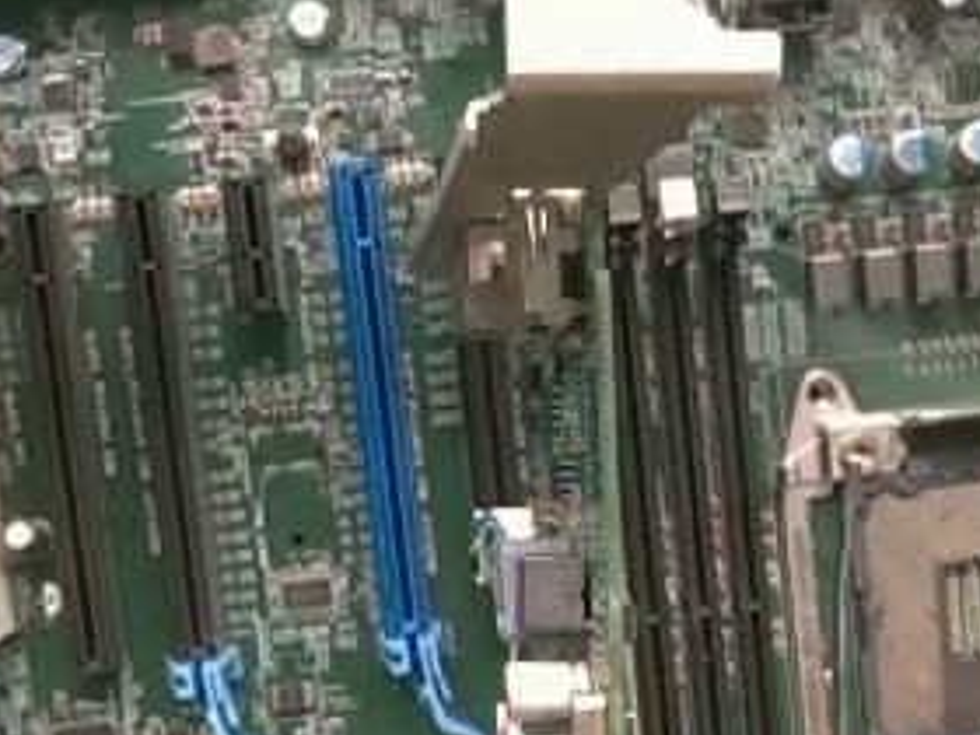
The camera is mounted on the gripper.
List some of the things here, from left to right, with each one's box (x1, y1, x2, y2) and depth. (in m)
black memory slot: [18, 203, 122, 676]; 0.259 m
black memory slot: [119, 192, 220, 654]; 0.261 m
black expansion slot: [220, 178, 284, 312]; 0.261 m
black memory slot: [455, 336, 525, 511]; 0.264 m

